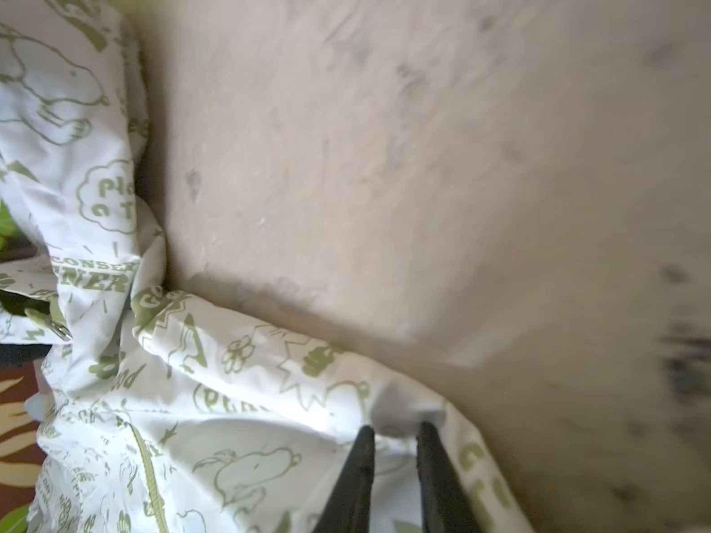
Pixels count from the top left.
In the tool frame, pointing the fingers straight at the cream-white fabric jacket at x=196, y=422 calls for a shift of 10.3 cm left and 4.8 cm down.
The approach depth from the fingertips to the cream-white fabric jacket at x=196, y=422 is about 4.4 cm.
